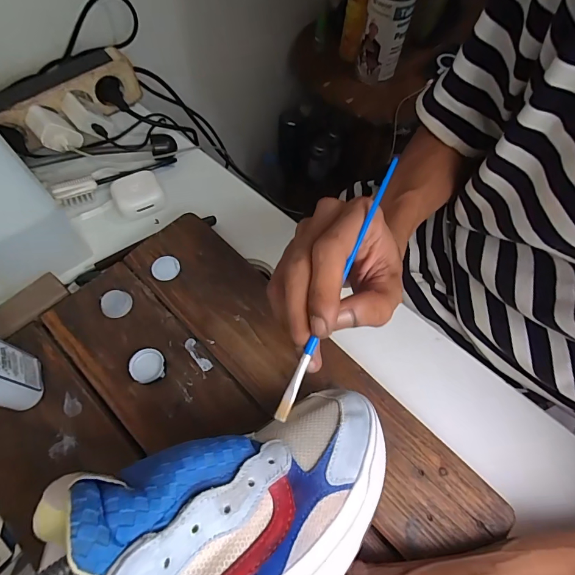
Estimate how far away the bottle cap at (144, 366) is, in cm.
33.6
